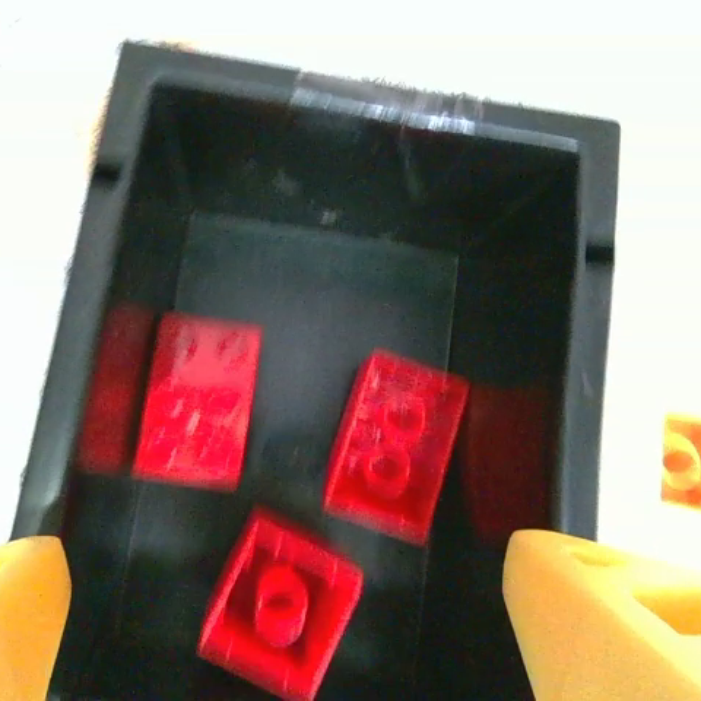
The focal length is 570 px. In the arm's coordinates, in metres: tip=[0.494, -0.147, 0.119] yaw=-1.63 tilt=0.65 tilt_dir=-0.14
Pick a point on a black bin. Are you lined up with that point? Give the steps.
Black bin: at (592, 292)
Where the gripper would land if it went straight down: (270, 522)
Error right in the image ≈ 0.070 m
Error up in the image ≈ 0.052 m
Image right, in the arm's axes = (cos(yaw), sin(yaw)) = (cos(-1.63), sin(-1.63)) = (-0.059, -0.998)
Image up, in the arm's axes = (-sin(yaw), cos(yaw)) = (0.998, -0.059)
Move = error right × image right + error up × image up = 0.070 × (-0.059, -0.998) + 0.052 × (0.998, -0.059) = (0.048, -0.073) m
Goal = tip + move = (0.494, -0.147) + (0.048, -0.073) = (0.542, -0.220) m
Distance to move = √(0.048² + (-0.073)²) = 0.087 m
Lined up (within 0.02 m)? 0.087 ≥ 0.02, so no
